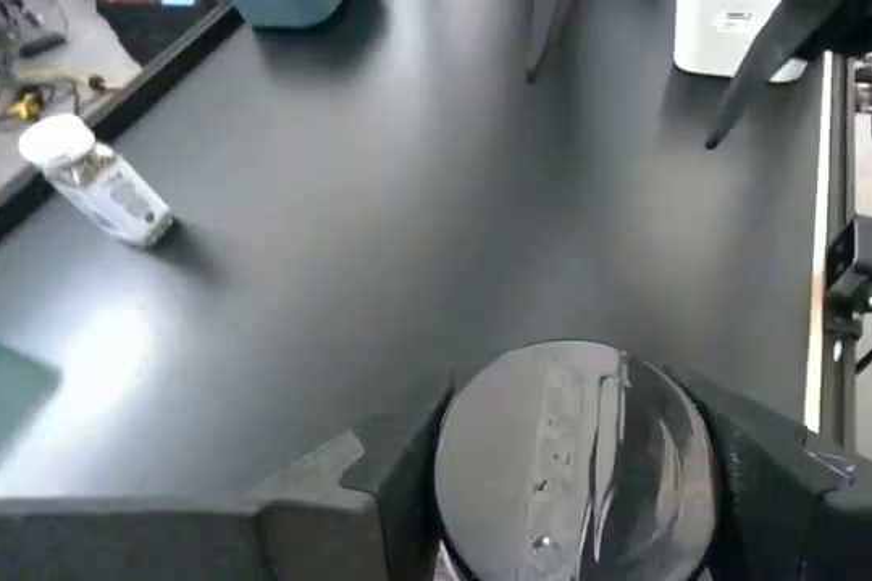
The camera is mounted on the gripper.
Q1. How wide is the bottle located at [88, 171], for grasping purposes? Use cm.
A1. 5.3 centimetres

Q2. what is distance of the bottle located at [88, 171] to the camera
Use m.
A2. 0.407 metres

